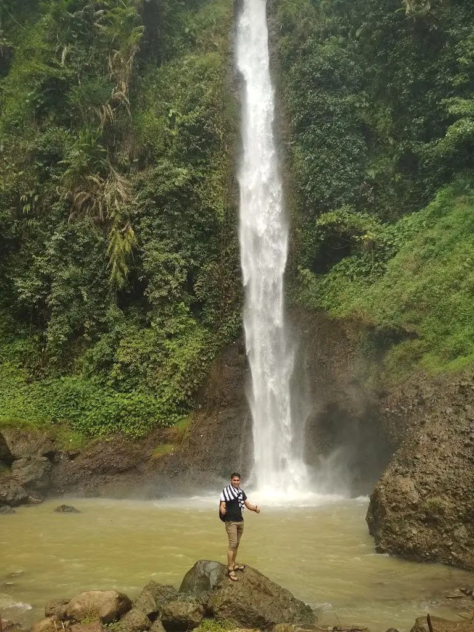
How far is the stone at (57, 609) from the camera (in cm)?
589.8
